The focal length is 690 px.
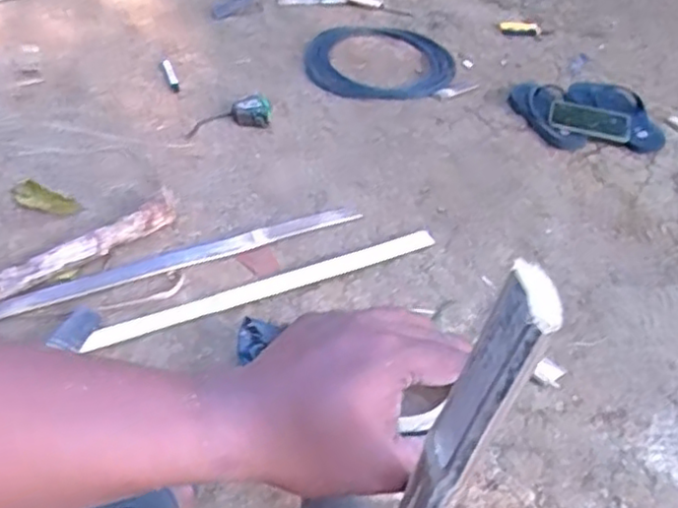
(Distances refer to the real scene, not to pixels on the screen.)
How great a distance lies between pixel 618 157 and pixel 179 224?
869 mm

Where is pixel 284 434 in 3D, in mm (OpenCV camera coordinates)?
(-25, 84, 319)

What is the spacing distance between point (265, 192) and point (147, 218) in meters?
0.24

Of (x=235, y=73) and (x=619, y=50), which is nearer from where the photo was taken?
(x=235, y=73)

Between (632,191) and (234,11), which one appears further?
(234,11)

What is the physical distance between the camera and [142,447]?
30.0 centimetres

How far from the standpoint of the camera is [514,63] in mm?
1683

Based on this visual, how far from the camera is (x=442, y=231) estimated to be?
1.19m

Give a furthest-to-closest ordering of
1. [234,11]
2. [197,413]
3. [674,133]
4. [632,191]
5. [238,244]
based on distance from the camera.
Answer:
1. [234,11]
2. [674,133]
3. [632,191]
4. [238,244]
5. [197,413]

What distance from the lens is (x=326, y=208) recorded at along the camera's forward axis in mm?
1239

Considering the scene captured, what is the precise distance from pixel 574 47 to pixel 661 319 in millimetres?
977

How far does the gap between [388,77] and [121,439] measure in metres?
1.39

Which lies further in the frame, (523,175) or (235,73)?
(235,73)

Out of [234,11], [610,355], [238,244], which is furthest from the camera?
[234,11]

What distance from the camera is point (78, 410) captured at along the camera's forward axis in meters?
0.29

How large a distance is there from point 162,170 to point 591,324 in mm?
795

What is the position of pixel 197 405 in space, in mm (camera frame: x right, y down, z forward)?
(-66, 71, 323)

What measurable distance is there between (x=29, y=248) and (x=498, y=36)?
125.5 cm

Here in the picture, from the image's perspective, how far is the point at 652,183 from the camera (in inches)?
52.13

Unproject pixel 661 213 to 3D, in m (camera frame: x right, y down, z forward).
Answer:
(0.593, -0.075, 1.267)

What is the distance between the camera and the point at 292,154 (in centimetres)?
136.3

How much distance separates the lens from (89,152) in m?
1.32

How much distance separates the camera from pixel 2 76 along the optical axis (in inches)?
60.16
